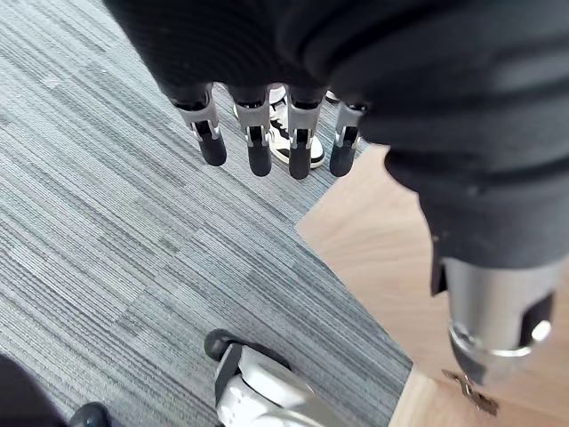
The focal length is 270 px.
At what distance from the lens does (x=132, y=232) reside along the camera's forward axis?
0.579 meters

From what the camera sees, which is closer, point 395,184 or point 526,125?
point 526,125

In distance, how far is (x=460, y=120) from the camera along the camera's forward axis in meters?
0.041

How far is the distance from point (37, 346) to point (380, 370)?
0.689m

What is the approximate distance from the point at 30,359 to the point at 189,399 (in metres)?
0.290

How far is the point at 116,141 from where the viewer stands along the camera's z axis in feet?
2.056

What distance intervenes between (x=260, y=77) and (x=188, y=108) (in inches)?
2.54

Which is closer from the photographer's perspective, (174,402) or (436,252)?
(436,252)

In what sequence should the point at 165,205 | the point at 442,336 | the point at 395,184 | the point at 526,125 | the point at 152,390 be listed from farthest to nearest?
the point at 165,205 > the point at 152,390 > the point at 442,336 > the point at 395,184 > the point at 526,125

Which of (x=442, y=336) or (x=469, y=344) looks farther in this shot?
(x=442, y=336)

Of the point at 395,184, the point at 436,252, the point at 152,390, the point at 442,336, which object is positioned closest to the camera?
the point at 436,252

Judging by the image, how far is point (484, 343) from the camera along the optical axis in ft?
0.212

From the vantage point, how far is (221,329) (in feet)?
1.861

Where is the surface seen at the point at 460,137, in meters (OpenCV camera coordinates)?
(0.026, -0.013, 0.042)

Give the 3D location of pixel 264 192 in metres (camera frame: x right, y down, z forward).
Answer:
(-0.070, -0.073, 0.682)

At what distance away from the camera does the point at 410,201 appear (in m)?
0.301

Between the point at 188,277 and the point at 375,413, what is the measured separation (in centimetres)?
50.8

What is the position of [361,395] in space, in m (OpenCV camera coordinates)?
(0.153, 0.386, 0.602)

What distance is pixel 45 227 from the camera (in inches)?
21.32

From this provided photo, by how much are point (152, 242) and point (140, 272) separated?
0.216 ft

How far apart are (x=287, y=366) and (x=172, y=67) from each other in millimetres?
614

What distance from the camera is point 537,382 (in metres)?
0.336

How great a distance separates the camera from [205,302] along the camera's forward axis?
0.576m
